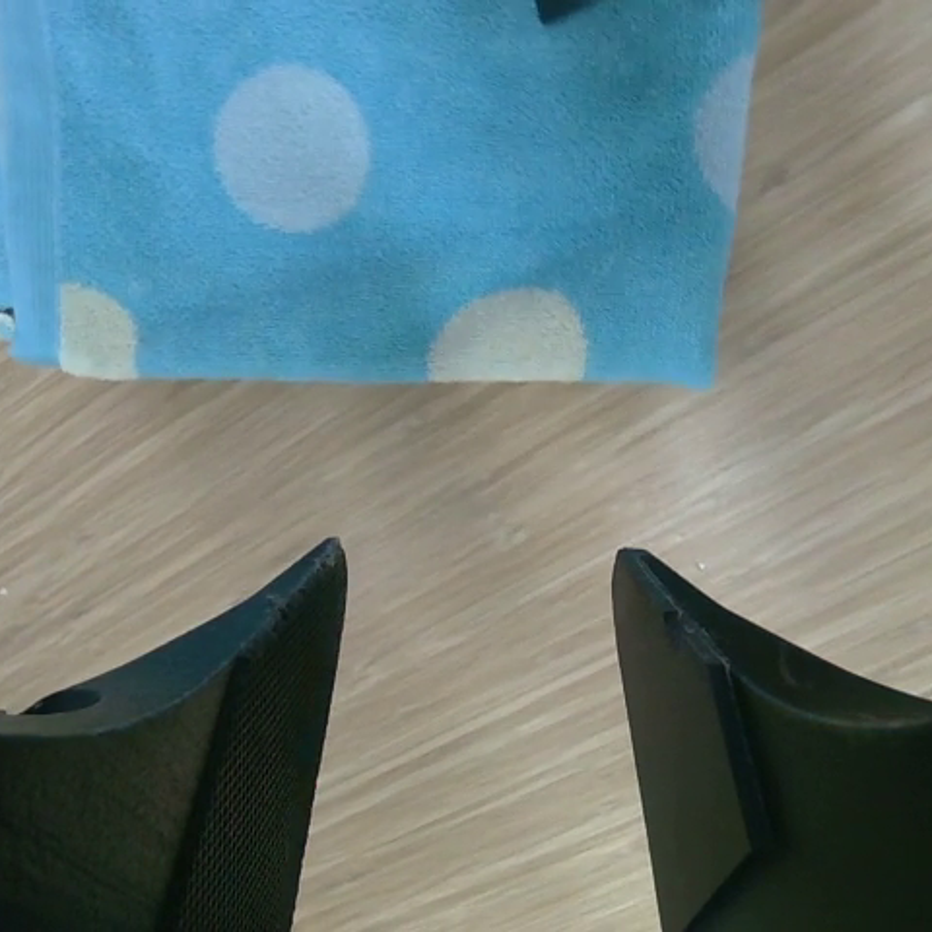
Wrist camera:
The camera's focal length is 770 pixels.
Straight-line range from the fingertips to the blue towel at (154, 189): 16.3 centimetres.
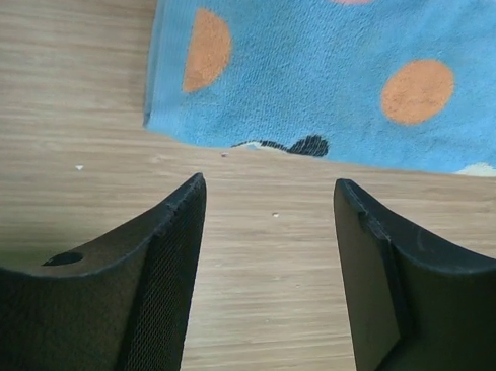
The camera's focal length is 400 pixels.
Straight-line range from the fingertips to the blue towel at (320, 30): 9.4 centimetres.
